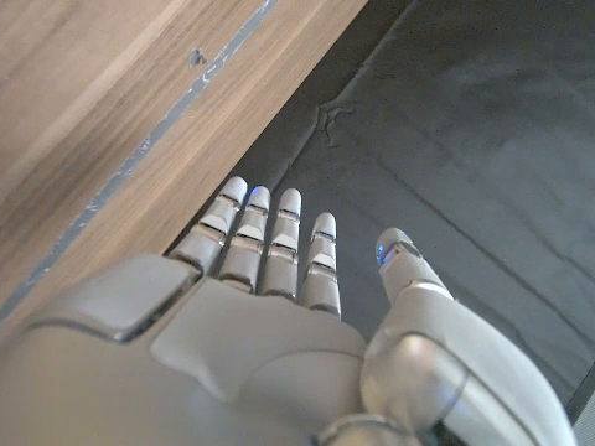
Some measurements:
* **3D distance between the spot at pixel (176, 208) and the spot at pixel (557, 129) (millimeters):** 757
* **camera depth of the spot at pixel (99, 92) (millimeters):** 176
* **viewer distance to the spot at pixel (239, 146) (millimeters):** 478
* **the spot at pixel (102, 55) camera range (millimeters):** 161
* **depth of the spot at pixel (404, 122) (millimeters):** 552
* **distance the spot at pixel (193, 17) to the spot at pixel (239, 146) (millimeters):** 278
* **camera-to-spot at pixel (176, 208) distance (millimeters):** 415
